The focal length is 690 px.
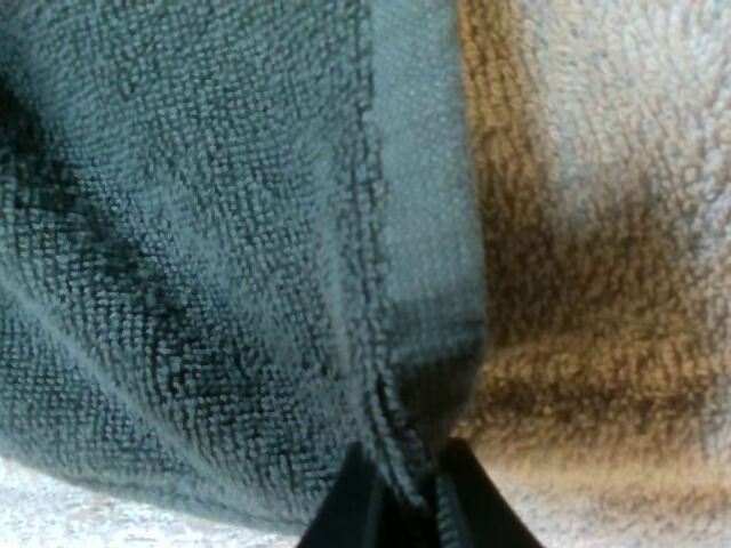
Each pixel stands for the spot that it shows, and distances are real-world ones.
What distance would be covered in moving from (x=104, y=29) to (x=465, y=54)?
0.067 m

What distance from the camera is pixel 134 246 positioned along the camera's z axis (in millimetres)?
147

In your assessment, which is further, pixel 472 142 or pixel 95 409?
pixel 95 409

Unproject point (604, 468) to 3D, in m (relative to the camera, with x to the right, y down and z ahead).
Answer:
(0.046, 0.037, 0.140)

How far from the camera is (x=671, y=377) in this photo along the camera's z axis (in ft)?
0.437

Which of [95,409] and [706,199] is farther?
[95,409]

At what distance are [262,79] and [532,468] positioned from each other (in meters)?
0.092

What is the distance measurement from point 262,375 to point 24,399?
5.6cm

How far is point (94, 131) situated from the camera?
0.461 ft

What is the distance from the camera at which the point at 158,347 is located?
0.143m

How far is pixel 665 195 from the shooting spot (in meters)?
0.122

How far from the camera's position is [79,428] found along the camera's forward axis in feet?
0.506

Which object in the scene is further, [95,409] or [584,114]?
[95,409]

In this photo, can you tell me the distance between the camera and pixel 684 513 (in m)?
0.143

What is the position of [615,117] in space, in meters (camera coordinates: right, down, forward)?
(0.042, -0.029, 0.121)

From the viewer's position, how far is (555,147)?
0.409 ft

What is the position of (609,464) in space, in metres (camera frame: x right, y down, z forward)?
(0.047, 0.036, 0.140)

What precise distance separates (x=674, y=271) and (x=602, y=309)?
1.4 cm

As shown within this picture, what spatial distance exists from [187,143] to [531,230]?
0.224 ft

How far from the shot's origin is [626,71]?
0.119m

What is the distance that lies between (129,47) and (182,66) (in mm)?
10
